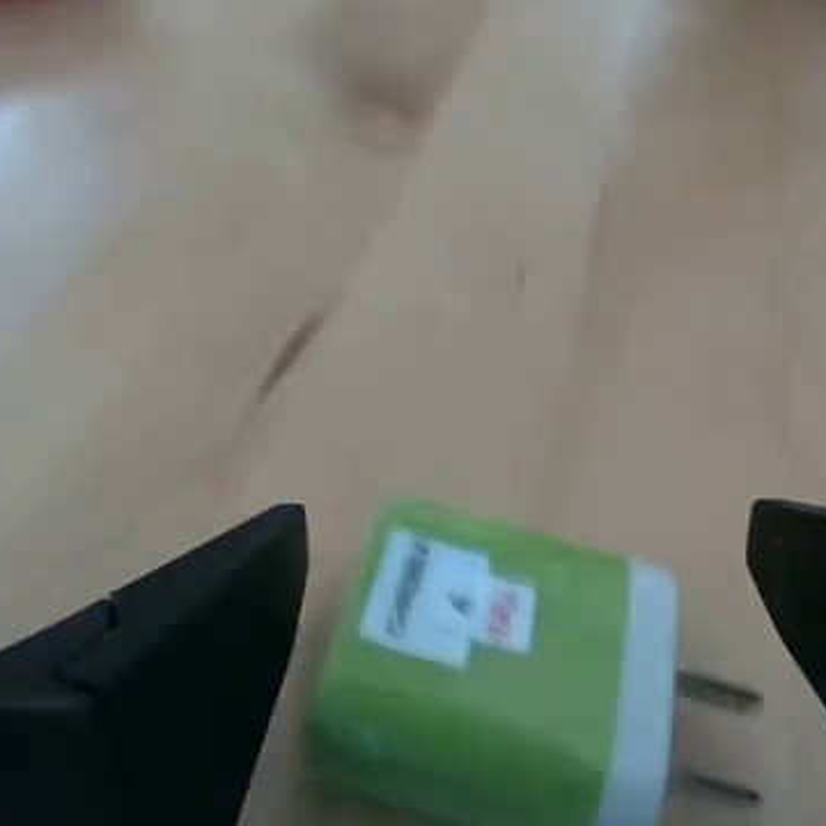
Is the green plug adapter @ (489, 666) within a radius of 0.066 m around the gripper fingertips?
Yes

